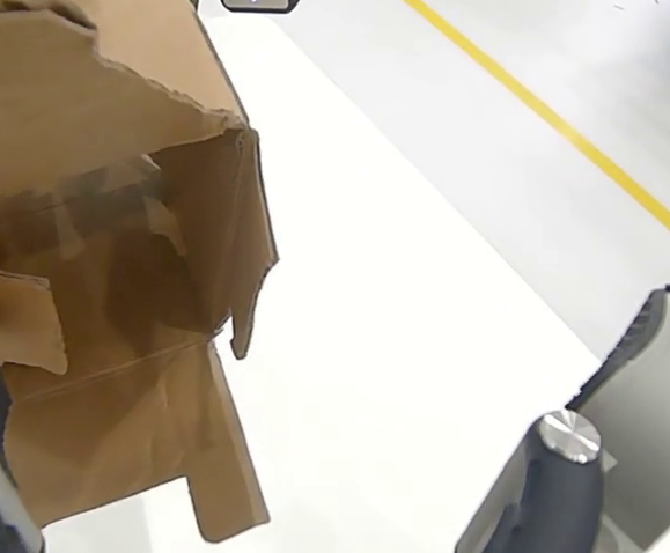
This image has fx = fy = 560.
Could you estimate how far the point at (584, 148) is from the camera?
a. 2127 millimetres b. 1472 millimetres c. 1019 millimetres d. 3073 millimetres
a
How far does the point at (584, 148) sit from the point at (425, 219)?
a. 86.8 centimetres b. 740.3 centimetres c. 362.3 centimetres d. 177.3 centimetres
d
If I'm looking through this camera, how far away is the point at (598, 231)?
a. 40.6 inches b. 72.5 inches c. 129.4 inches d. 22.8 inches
b
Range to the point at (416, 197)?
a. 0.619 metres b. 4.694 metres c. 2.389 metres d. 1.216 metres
a
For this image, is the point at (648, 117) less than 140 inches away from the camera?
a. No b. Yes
b
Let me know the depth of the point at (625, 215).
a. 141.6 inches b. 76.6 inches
b
